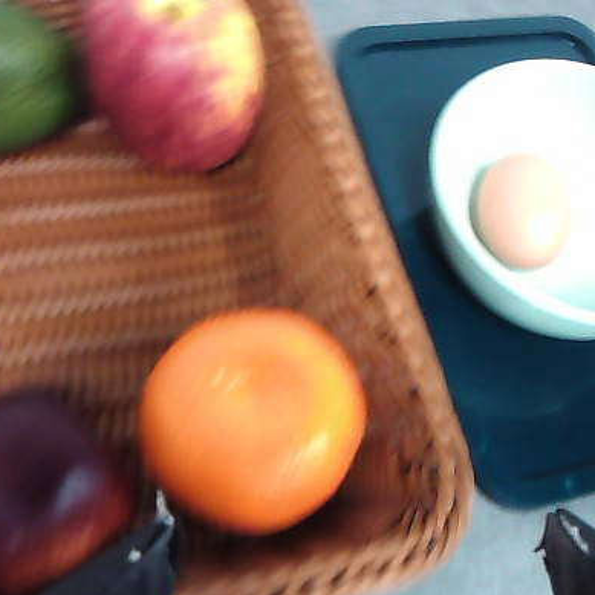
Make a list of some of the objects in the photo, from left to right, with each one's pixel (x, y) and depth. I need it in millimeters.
red apple: [181, 83], 264 mm
orange fruit: [251, 421], 220 mm
brown egg: [520, 207], 327 mm

